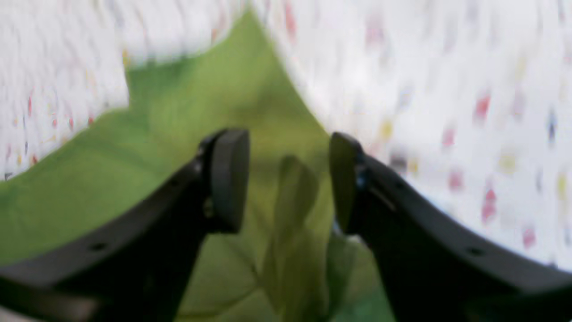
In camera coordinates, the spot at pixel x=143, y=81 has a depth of 0.221 m.
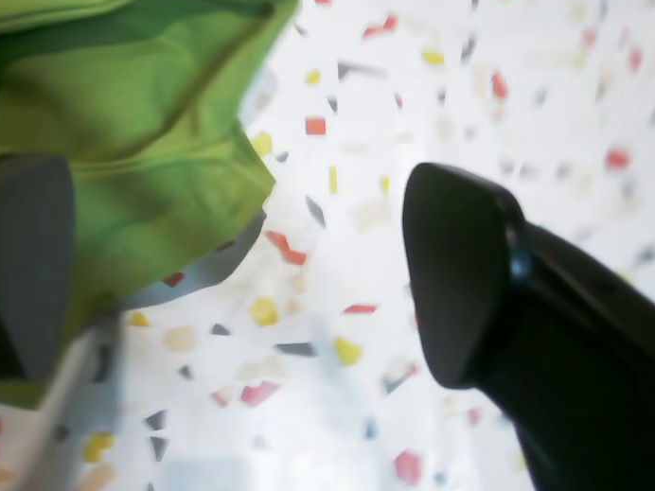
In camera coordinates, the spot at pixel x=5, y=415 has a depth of 0.179 m.
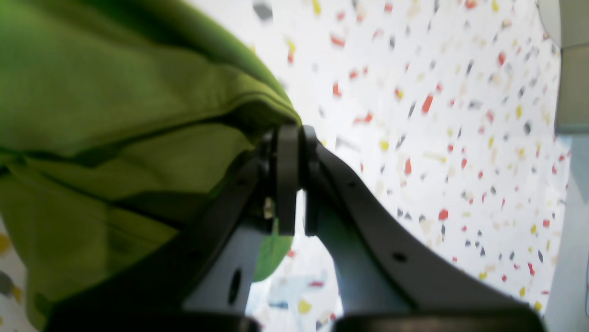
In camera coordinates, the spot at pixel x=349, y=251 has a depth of 0.071 m.
